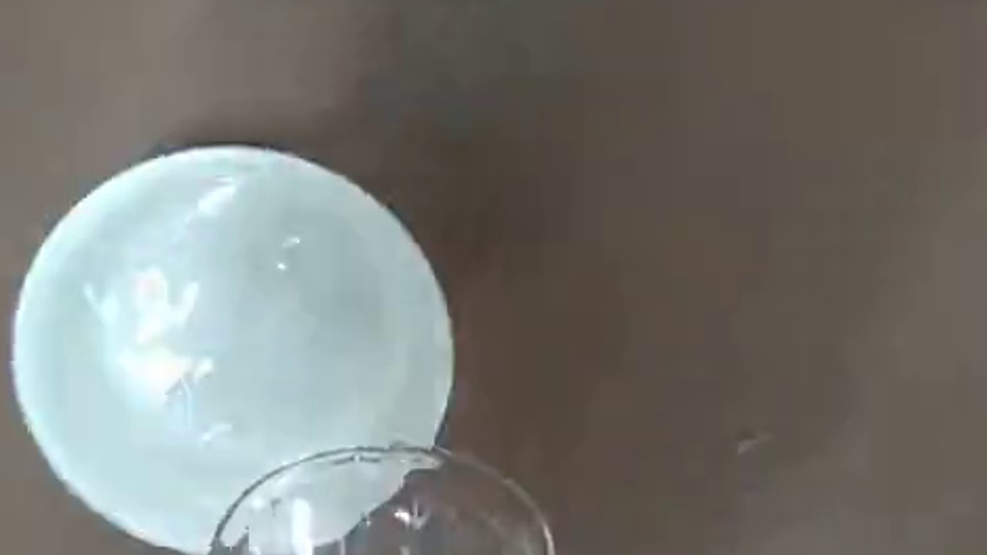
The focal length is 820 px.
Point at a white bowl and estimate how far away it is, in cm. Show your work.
Location: (230, 317)
Endpoints: (28, 427), (412, 242)
Apparent span = sqrt((412 - 28)^2 + (427 - 242)^2) = 426 px
Actual span: about 11.7 cm
Depth = focal length * actual span / apparent span = 820 * 11.7 / 426 = 22.5 cm
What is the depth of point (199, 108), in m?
0.245
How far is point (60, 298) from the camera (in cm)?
21.9
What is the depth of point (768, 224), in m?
0.285
